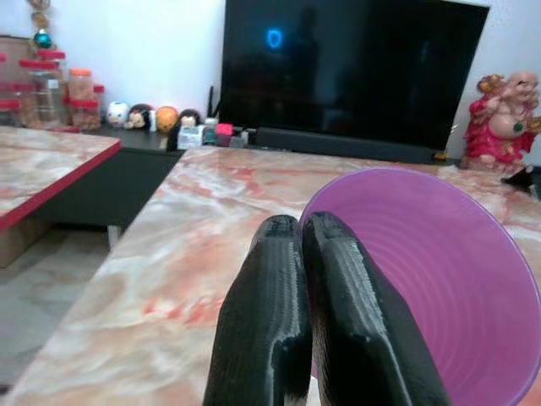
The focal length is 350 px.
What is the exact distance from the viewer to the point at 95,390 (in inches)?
8.78

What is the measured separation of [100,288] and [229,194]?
27.3cm

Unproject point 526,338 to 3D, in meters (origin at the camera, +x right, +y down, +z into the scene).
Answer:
(0.073, 0.038, 0.097)

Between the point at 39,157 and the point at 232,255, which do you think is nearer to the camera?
the point at 232,255

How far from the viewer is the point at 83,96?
1.391m

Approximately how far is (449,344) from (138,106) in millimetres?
1638

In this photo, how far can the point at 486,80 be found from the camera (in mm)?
1463

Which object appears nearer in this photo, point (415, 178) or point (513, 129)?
point (415, 178)

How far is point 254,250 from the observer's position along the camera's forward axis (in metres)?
0.075

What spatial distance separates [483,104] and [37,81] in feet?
5.866

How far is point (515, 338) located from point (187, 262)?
31.2 centimetres

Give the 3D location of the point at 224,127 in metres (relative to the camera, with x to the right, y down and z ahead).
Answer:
(-0.193, -0.310, 1.385)

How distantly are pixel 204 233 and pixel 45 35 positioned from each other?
1.528 m

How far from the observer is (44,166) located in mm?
593

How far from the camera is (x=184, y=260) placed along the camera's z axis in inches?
14.47

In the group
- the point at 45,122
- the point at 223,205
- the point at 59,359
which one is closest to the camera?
the point at 59,359

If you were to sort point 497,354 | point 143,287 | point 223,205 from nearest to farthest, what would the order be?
point 497,354 → point 143,287 → point 223,205

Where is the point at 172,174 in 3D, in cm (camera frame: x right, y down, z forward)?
(-17.8, -5.3, 61.6)

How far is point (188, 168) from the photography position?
0.655 metres

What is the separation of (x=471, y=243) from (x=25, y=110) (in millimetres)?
1608

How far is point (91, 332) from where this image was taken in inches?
10.48

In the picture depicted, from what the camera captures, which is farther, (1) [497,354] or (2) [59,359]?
(2) [59,359]

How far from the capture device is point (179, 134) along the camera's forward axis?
1282mm
